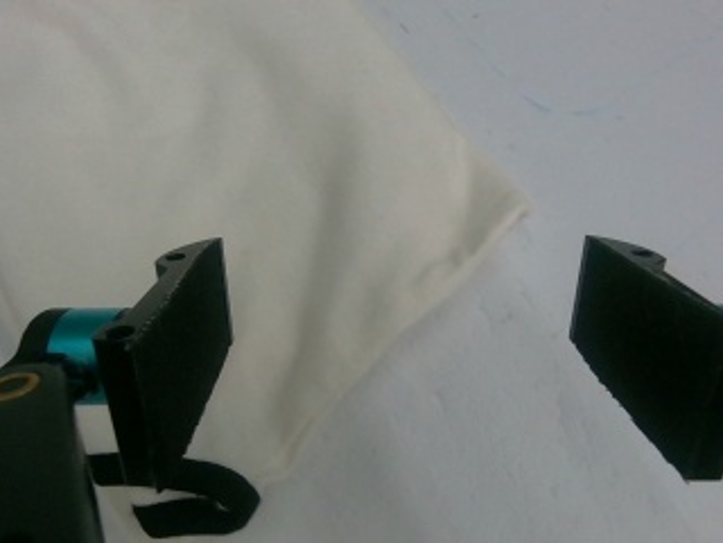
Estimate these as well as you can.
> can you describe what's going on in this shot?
a piece of cream-coloured fabric lies on a pale, slightly marked surface, with one corner pointing to the right. the dark jaws of a gripper are open on either side of the view, and there's a teal metallic part at the left.
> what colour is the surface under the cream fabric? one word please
white
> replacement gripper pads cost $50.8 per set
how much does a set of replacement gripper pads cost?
$50.8 per set
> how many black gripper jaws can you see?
two of them
> Estimate the camera's range to the black strap seen at 195,498. Answer in a sentence.
Looking through the camera, the black strap seen at 195,498 is about 16.0 cm away.
